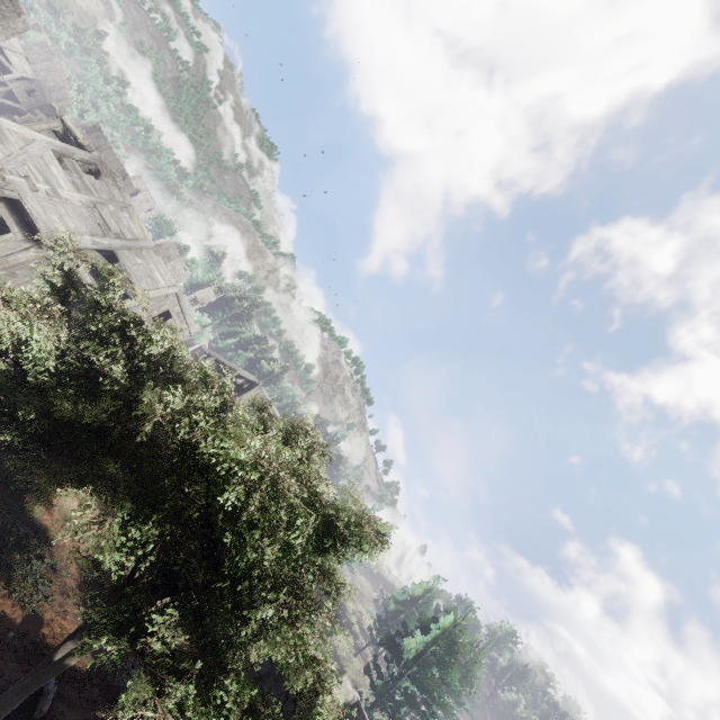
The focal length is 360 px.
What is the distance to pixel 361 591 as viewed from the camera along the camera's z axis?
68.9 metres

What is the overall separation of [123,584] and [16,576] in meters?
4.28

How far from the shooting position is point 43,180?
45.1 feet

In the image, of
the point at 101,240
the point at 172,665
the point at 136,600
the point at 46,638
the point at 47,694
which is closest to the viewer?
the point at 172,665

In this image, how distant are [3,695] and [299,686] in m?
6.18

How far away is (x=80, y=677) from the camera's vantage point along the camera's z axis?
30.9 feet

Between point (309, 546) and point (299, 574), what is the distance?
1.60m

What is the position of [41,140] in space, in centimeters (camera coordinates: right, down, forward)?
(-1273, -878, 1437)

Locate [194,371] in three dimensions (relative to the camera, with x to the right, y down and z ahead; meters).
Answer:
(-5.26, 0.37, 11.42)

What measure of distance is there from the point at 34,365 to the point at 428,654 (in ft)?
87.4

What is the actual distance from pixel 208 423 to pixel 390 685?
952 inches

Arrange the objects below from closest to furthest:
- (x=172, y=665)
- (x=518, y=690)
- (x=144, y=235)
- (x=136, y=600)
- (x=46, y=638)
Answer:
(x=172, y=665), (x=136, y=600), (x=46, y=638), (x=144, y=235), (x=518, y=690)

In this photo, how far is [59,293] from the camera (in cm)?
948

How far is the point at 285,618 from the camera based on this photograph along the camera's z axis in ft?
20.9

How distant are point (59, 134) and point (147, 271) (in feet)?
26.7

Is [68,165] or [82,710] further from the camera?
[68,165]

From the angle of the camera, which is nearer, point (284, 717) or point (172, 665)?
point (172, 665)

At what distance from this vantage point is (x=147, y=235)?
1858 cm

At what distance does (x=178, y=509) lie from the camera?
22.3 ft

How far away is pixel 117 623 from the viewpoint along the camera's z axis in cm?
623

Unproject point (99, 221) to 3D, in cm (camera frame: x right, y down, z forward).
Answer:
(-1154, -616, 1595)

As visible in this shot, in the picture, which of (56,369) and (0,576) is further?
(0,576)

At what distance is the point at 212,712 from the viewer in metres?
5.31
